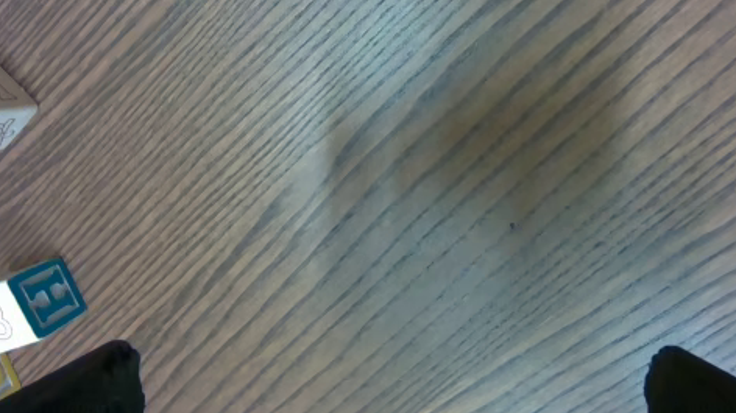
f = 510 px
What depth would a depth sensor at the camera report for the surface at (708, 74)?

roughly 0.181 meters

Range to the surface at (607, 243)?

roughly 0.205 meters

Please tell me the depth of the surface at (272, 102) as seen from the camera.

roughly 0.217 meters

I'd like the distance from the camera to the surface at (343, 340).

roughly 0.240 meters

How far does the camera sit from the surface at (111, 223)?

roughly 0.247 meters

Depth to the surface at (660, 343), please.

roughly 0.212 meters

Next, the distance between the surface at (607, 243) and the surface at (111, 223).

roughly 0.224 meters

